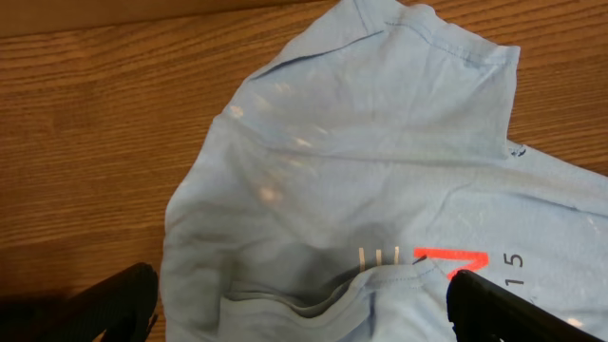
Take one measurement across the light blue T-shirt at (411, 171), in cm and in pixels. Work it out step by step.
True span: about 30.6 cm
Opposite edges: (190, 171), (588, 171)
Apparent span = 588 - 190 = 398 px
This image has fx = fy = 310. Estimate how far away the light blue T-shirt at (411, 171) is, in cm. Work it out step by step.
Distance from the camera = focal length * true span / apparent span = 310 * 30.6 / 398 = 23.8 cm
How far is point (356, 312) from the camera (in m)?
0.226
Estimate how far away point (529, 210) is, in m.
0.233
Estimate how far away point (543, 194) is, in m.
0.234
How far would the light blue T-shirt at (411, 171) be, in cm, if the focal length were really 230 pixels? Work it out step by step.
Distance from the camera = focal length * true span / apparent span = 230 * 30.6 / 398 = 17.7 cm
